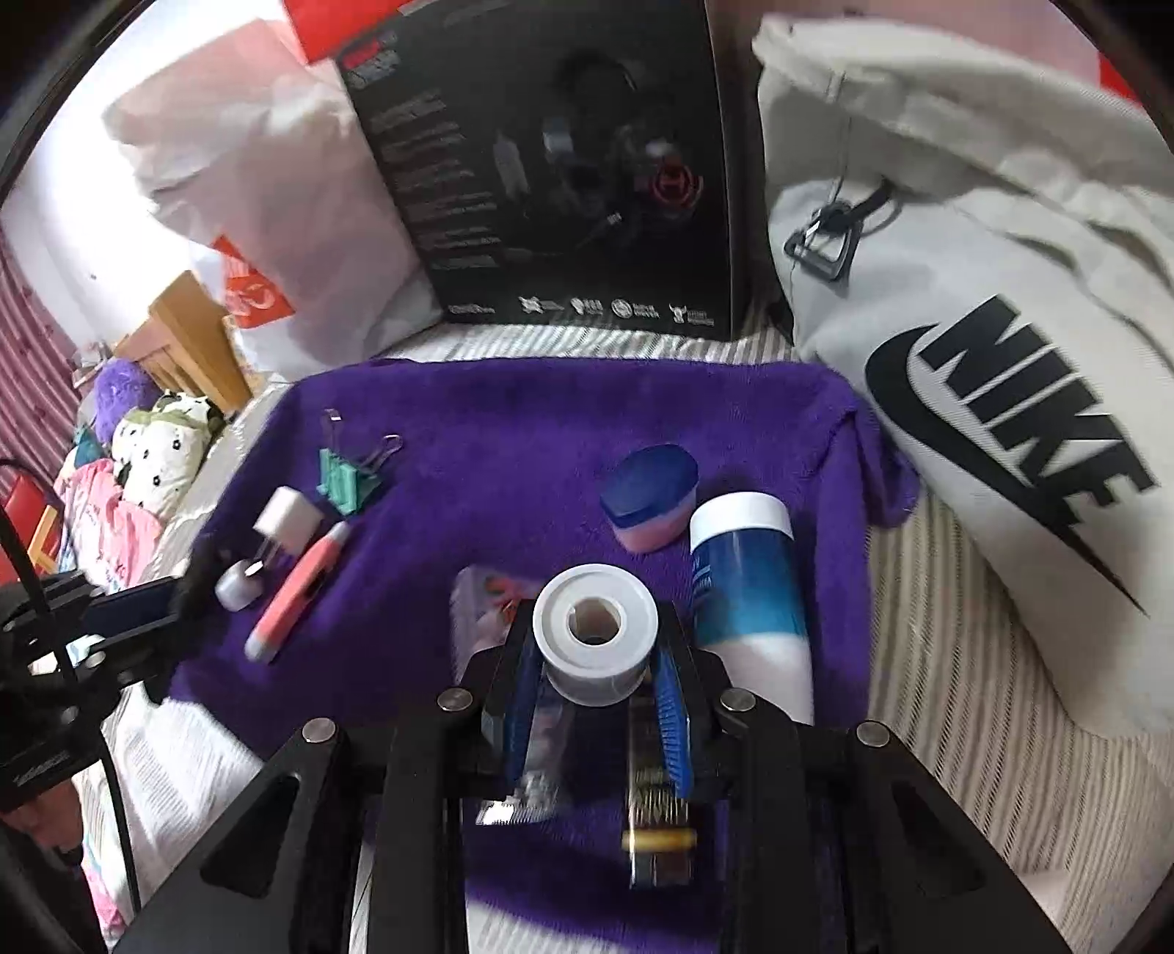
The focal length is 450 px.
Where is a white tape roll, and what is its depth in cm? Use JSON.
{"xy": [593, 614], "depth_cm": 11.2}
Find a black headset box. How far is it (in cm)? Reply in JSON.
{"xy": [552, 147], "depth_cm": 17.1}
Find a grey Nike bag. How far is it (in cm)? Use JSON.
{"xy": [943, 293], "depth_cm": 10.9}
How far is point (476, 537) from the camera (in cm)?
19.2
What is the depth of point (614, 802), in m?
0.12
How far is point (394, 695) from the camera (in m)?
0.16
